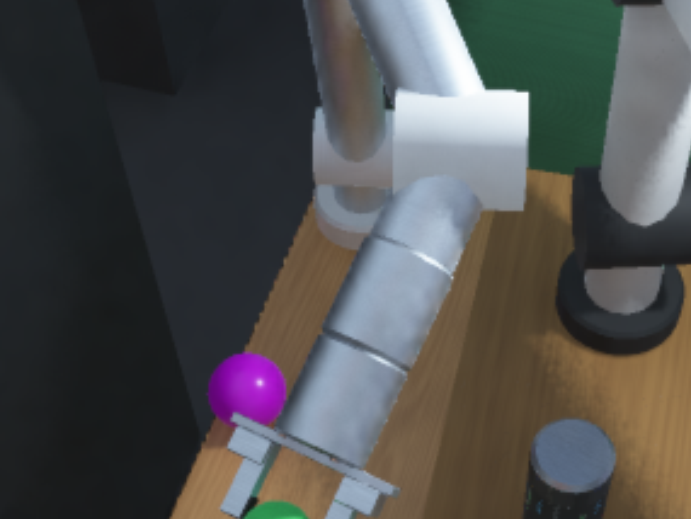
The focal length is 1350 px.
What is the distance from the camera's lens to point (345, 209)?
1.295 metres

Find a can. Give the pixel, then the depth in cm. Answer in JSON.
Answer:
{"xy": [568, 486], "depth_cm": 100.4}

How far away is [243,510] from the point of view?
781 mm

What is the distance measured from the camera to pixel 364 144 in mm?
1200

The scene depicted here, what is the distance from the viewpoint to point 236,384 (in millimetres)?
1146

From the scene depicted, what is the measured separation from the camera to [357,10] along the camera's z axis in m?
0.825

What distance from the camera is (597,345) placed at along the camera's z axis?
3.968ft
